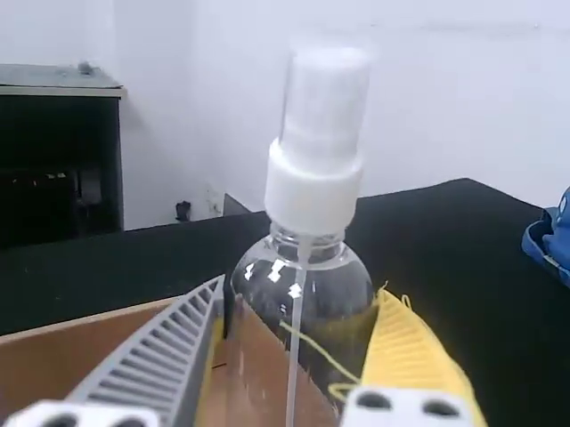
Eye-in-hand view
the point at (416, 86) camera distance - 27.0 inches
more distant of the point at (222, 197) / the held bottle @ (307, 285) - the point at (222, 197)
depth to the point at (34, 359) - 6.5 inches
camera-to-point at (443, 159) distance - 26.2 inches
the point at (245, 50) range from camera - 41.8 inches
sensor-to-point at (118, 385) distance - 3.1 inches
